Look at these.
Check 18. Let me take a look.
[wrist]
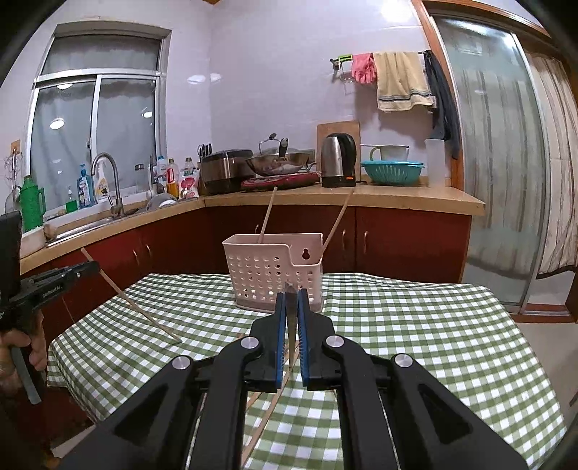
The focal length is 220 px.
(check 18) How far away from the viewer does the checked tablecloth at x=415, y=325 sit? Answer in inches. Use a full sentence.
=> Seen from the camera, the checked tablecloth at x=415, y=325 lies at a depth of 13.2 inches.
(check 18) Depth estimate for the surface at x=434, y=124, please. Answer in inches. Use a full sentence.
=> Relative to the camera, the surface at x=434, y=124 sits at a depth of 32.3 inches.
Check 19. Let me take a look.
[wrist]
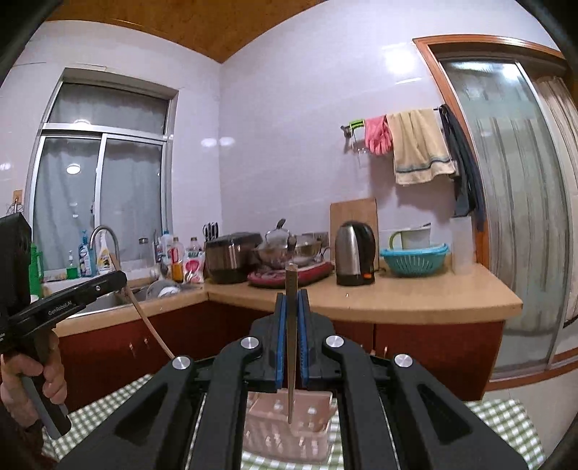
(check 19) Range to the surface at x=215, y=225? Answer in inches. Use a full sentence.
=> Looking through the camera, the surface at x=215, y=225 is about 51.9 inches away.
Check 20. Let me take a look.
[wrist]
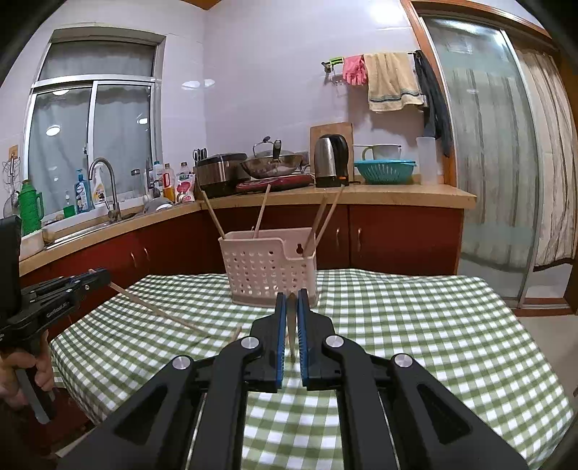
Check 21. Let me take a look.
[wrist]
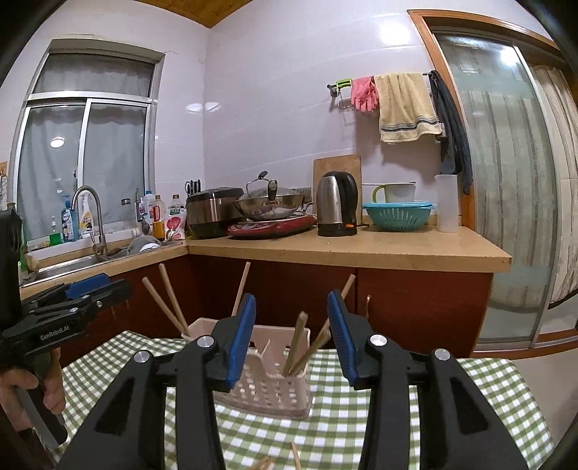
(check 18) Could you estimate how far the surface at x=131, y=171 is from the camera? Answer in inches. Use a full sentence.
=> The image puts the surface at x=131, y=171 at a depth of 49.8 inches.
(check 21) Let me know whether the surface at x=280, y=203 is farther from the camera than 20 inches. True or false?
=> True
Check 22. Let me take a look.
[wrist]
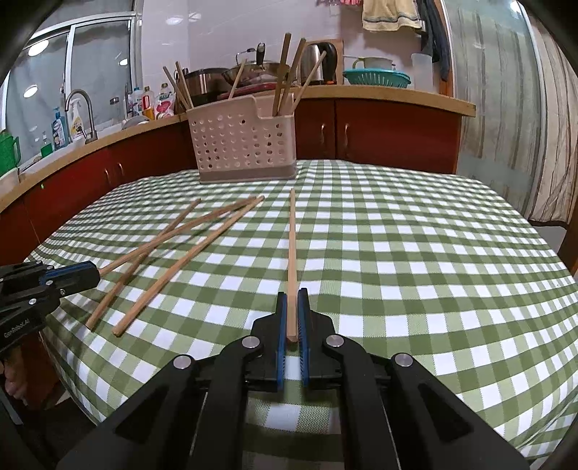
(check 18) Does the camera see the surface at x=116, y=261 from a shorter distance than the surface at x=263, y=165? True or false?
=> True
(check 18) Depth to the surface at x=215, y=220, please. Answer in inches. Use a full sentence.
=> The camera sees the surface at x=215, y=220 at a depth of 40.3 inches.
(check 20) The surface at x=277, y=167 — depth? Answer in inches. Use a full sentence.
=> The image puts the surface at x=277, y=167 at a depth of 39.6 inches.
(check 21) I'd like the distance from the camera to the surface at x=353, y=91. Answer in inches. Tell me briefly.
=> The depth at the surface at x=353, y=91 is 32.8 inches.
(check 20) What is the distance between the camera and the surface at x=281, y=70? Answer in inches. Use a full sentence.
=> The distance between the lens and the surface at x=281, y=70 is 45.3 inches.
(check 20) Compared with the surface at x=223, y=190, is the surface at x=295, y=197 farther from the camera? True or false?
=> False
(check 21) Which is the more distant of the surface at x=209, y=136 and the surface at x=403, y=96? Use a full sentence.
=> Checking the surface at x=209, y=136 against the surface at x=403, y=96, the farther from the camera turns out to be the surface at x=209, y=136.
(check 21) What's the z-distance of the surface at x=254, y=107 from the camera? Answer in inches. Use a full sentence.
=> The distance from the camera to the surface at x=254, y=107 is 49.9 inches.
